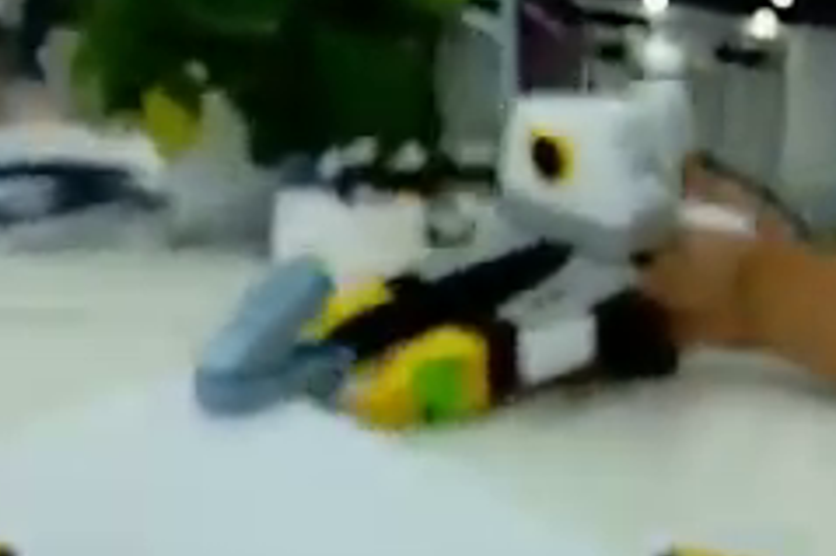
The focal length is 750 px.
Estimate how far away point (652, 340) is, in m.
0.337
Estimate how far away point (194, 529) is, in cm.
18.8
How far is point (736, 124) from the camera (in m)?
5.804
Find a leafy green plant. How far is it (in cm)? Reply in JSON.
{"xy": [313, 15], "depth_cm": 48.8}
